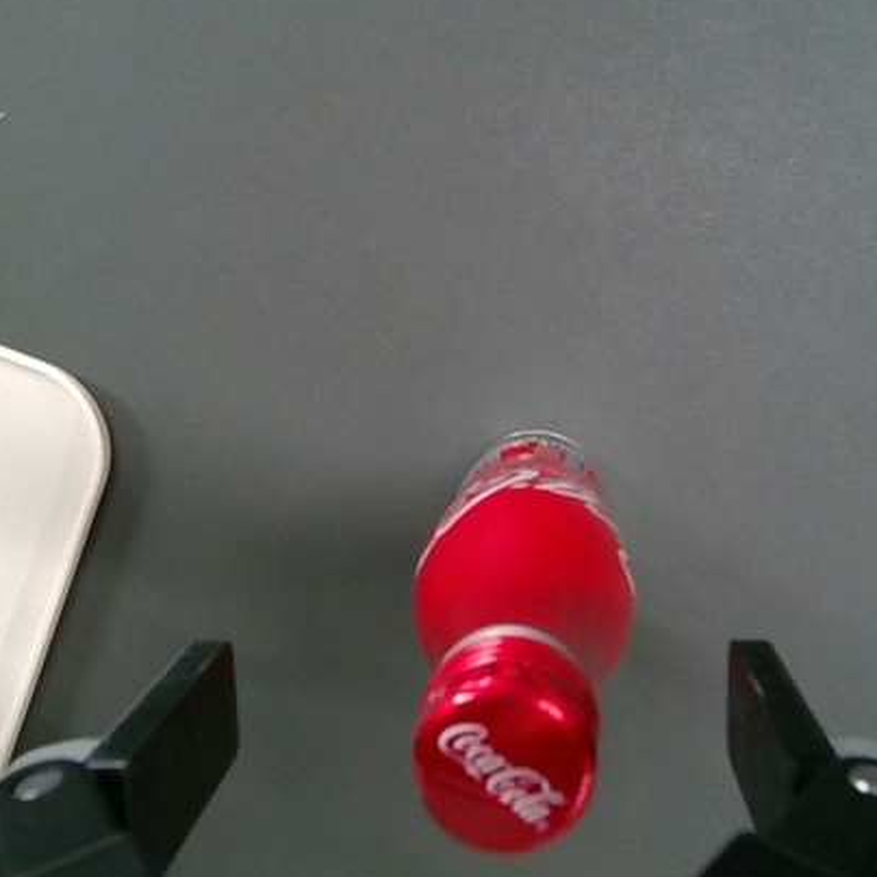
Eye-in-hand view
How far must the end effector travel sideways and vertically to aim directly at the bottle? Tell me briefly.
Shift 0.9 cm to the right and 1.5 cm up.

